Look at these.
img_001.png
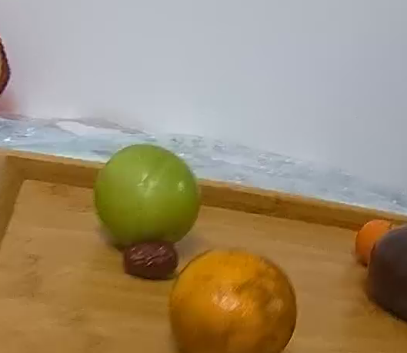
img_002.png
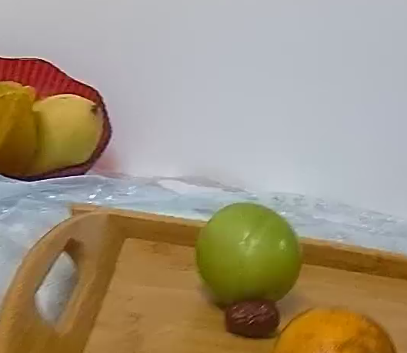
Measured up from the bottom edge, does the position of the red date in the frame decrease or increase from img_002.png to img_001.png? increase
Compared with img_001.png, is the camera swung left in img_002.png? yes
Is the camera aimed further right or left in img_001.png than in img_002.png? right
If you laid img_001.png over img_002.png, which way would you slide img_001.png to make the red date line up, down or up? down
